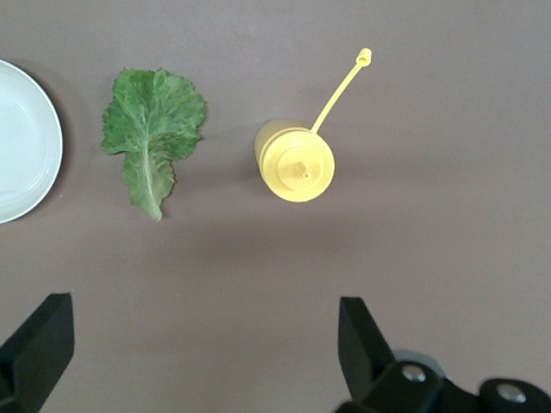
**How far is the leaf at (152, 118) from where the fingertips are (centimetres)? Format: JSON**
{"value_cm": 38.6}

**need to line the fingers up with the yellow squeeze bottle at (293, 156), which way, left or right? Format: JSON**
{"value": "right"}

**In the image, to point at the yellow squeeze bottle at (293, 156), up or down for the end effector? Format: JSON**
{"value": "up"}

